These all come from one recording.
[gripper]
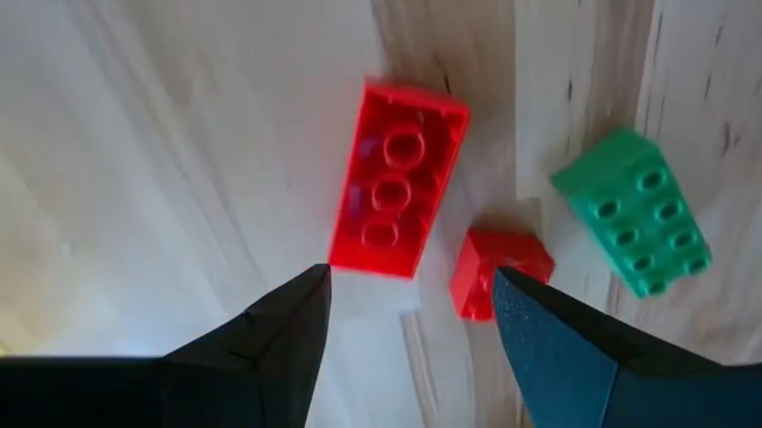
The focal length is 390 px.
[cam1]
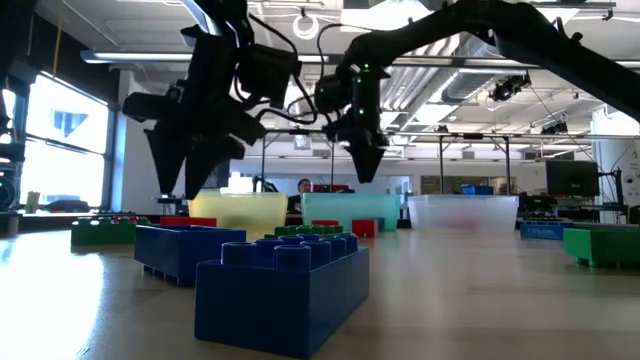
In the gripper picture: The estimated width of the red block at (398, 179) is 0.031 meters.
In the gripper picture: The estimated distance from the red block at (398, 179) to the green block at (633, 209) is 0.083 meters.
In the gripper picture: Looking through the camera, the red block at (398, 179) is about 0.121 meters away.
